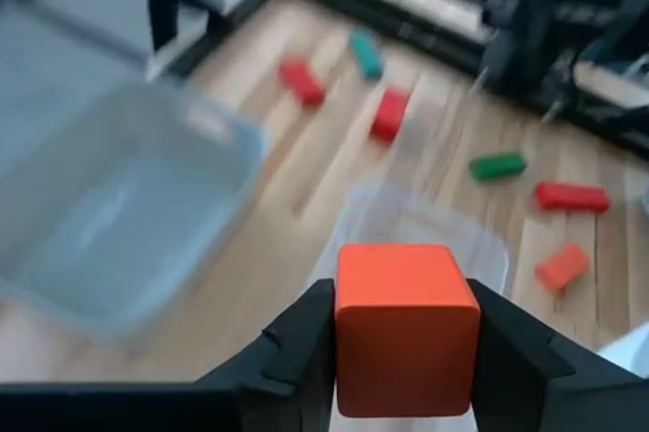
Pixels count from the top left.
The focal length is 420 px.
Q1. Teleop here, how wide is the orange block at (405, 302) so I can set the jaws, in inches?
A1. 1.1 in.

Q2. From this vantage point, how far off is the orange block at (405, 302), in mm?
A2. 83 mm.

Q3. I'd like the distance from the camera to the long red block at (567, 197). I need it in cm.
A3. 49.5 cm.

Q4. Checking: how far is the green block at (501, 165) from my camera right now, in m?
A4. 0.495 m.

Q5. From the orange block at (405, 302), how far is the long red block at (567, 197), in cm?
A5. 47.8 cm.

